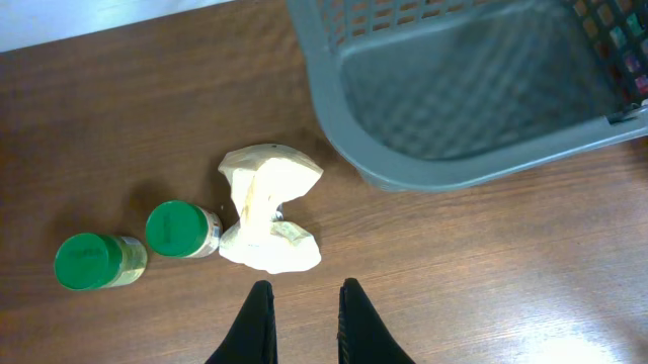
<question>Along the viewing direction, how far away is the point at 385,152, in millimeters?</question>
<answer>189 millimeters</answer>
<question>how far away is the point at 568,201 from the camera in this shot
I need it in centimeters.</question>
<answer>44.5 centimeters</answer>
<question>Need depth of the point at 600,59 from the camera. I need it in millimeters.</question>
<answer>471 millimeters</answer>
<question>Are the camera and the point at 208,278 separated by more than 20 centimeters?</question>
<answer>Yes</answer>
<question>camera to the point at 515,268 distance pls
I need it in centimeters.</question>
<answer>43.0 centimeters</answer>
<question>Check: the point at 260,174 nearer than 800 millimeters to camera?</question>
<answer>Yes</answer>
